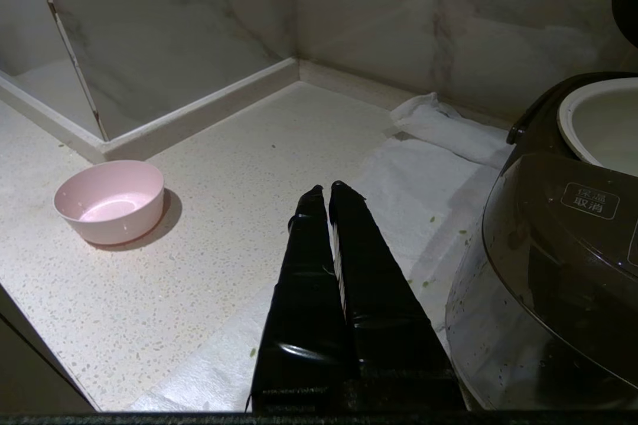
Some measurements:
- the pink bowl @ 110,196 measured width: 0.119 m
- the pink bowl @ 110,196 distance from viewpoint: 0.488 m
